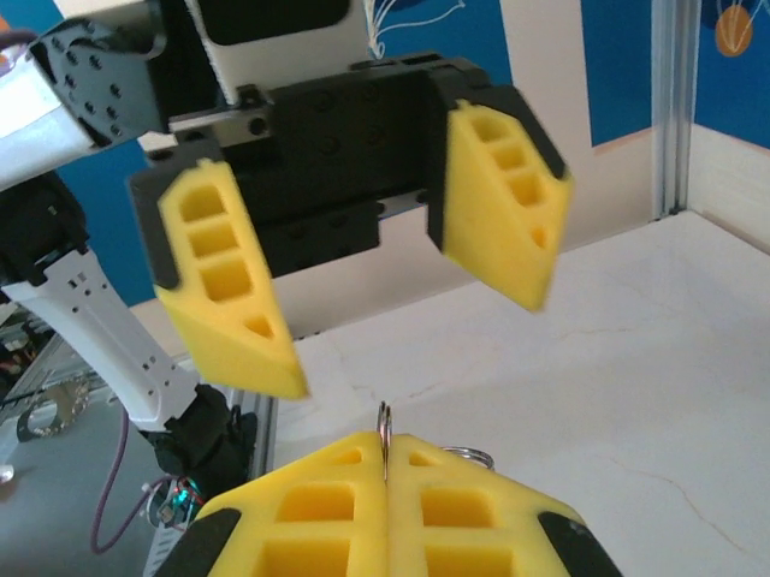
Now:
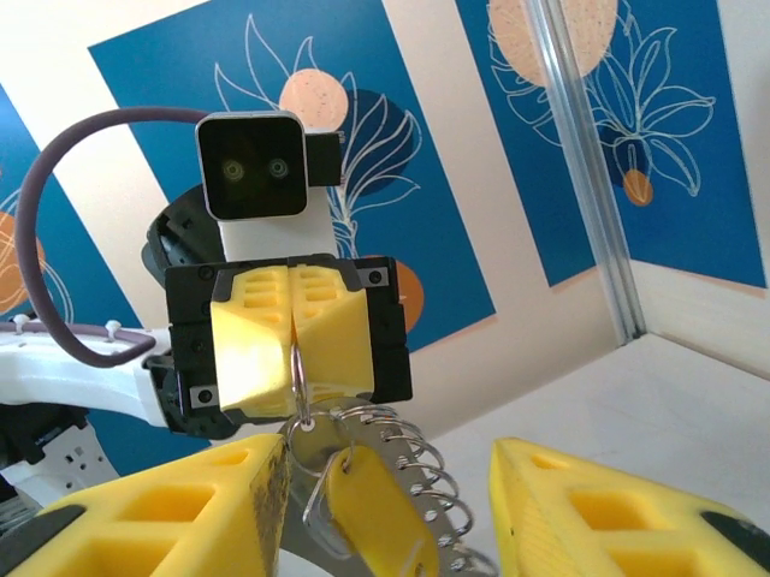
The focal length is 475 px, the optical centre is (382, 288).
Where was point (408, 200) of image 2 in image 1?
[448, 21]
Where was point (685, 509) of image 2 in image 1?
on the gripper
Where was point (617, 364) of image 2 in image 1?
[645, 240]
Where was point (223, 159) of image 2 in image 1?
moved
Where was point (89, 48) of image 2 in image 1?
out of view
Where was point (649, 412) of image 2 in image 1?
[666, 294]
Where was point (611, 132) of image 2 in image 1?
out of view
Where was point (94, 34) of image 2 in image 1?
out of view
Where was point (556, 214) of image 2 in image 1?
[621, 58]
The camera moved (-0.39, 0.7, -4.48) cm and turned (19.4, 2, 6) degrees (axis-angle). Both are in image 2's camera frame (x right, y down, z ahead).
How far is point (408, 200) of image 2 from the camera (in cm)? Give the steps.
Same point in image 1: (448, 21)
Lens distortion: small
Without the rotation = (448, 21) rotated by (-19.4, -2, -6) degrees = (407, 201)
Disparity in x = 407 − 408 = -1 px, too small to triangulate
Depth ≈ 76.4 cm
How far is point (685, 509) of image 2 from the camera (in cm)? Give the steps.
Same point in image 1: it moves with the camera, so can't triangulate
Depth ≈ 6.5 cm
